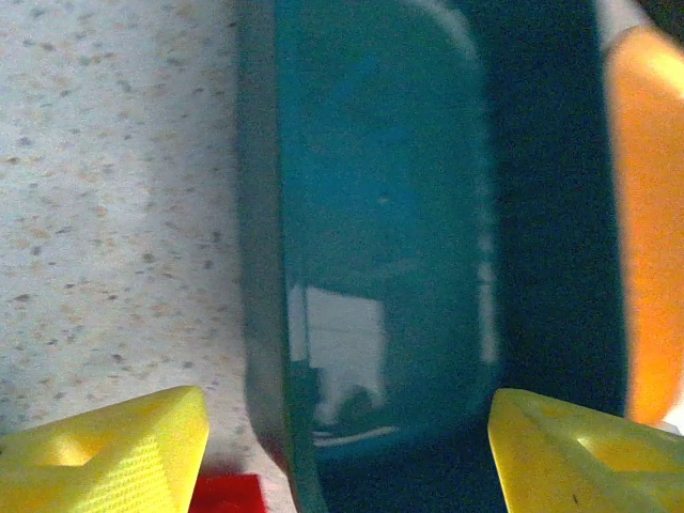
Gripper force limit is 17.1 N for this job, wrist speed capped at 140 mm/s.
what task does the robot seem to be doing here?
The gripper is positioned over an empty-looking container, perhaps to pick something up or place something, but the exact task isn't clear.
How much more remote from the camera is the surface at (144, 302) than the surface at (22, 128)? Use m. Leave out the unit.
0.024
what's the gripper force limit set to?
17.1 N
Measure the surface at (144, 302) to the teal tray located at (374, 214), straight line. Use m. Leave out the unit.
0.109
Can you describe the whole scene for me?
A glossy dark teal tray or bin sits on a light speckled surface, with a bright reflection on its bottom. Two yellow gripper fingers come in from the lower corners, an orange object is at the right edge, and a bit of something red shows at the bottom. The image is grainy and a bit blurry.
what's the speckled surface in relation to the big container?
underneath it
